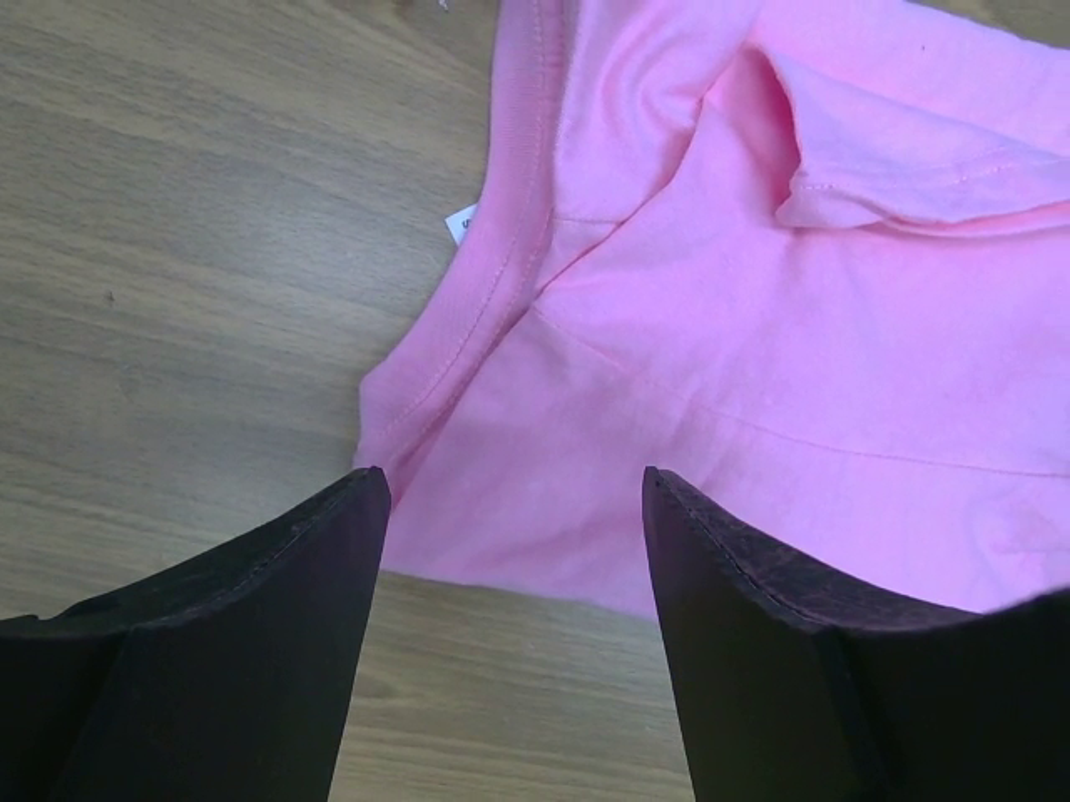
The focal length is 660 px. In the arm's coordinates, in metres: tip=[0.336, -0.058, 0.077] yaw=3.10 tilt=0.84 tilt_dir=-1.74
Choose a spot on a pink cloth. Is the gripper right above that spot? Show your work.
Pink cloth: at (763, 263)
Where the gripper would land: (494, 450)
Gap right in the image: about 0.088 m
Gap up in the image: about 0.060 m
Image right, in the arm's axes = (cos(yaw), sin(yaw)) = (cos(3.10), sin(3.10)) = (-0.999, 0.042)
Image up, in the arm's axes = (-sin(yaw), cos(yaw)) = (-0.042, -0.999)
Move = gap right * image right + gap up * image up = 0.088 * (-0.999, 0.042) + 0.060 * (-0.042, -0.999) = (-0.090, -0.056) m
Target = tip + move = (0.336, -0.058) + (-0.090, -0.056) = (0.246, -0.114) m
Length of the move = sqrt((-0.090)^2 + (-0.056)^2) = 0.106 m
Lined up (within 0.02 m)? 0.106 >= 0.02, so no
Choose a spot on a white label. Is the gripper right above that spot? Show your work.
White label: at (458, 221)
Where the gripper would land: (494, 450)
Gap right in the image: about -0.011 m
Gap up in the image: about 0.072 m
Image right, in the arm's axes = (cos(yaw), sin(yaw)) = (cos(3.10), sin(3.10)) = (-0.999, 0.042)
Image up, in the arm's axes = (-sin(yaw), cos(yaw)) = (-0.042, -0.999)
Move = gap right * image right + gap up * image up = -0.011 * (-0.999, 0.042) + 0.072 * (-0.042, -0.999) = (0.008, -0.072) m
Target = tip + move = (0.336, -0.058) + (0.008, -0.072) = (0.344, -0.130) m
Length of the move = sqrt(0.008^2 + (-0.072)^2) = 0.072 m
Lined up (within 0.02 m)? 0.072 >= 0.02, so no
